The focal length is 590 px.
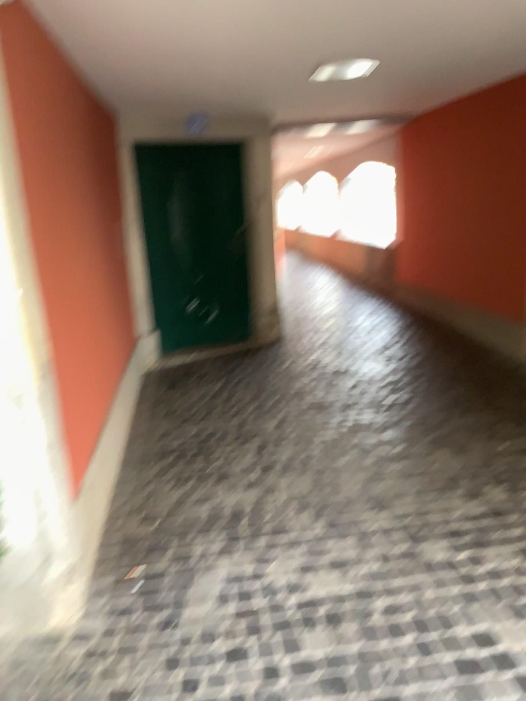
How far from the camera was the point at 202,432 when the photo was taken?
3686mm

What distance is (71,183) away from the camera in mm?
2832

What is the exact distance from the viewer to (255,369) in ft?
16.0

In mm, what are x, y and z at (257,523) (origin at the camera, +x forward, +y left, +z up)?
(2641, 29, -786)

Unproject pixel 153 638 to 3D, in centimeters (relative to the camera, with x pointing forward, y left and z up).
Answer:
(200, 38, -99)

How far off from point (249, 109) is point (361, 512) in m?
3.19

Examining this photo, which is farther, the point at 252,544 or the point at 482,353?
the point at 482,353

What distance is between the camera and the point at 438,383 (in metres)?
4.25

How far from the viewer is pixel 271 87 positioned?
384cm

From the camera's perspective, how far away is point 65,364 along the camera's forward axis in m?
2.37

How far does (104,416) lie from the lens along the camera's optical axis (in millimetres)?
3215

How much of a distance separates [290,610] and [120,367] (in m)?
2.55

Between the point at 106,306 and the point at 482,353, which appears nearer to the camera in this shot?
the point at 106,306

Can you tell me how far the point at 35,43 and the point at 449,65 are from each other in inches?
98.4

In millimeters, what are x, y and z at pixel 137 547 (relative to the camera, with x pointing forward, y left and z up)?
(2512, 544, -854)

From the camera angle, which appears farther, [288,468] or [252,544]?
[288,468]

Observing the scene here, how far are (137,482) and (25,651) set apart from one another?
3.88 feet

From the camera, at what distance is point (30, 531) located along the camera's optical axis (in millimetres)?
1975

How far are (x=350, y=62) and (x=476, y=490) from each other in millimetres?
2491

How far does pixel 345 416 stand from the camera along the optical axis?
12.4ft

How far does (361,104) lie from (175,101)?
162 cm

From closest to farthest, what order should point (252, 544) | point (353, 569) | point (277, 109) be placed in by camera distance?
point (353, 569), point (252, 544), point (277, 109)

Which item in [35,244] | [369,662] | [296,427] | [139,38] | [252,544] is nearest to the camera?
[369,662]
